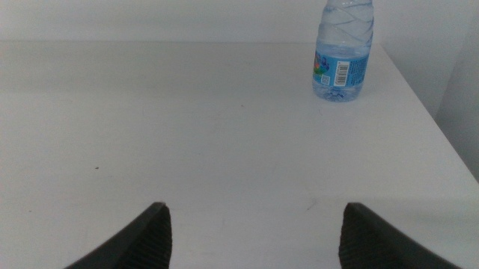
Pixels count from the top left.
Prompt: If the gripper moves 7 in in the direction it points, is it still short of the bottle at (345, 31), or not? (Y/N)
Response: Y

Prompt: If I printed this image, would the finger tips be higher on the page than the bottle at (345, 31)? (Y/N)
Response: N.

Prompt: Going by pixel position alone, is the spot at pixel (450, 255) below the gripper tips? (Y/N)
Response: Y.

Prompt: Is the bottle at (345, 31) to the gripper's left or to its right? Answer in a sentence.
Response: With the gripper as reference, the bottle at (345, 31) sits to the right.

